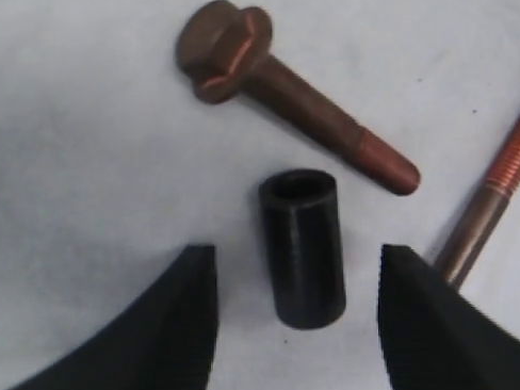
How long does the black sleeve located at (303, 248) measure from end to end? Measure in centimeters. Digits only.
3.6
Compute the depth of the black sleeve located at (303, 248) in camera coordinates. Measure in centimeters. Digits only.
11.1
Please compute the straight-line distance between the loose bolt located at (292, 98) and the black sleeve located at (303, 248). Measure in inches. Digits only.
1.3
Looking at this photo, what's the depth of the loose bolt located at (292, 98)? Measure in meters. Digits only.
0.104
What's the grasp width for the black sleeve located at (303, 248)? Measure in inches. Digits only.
0.6
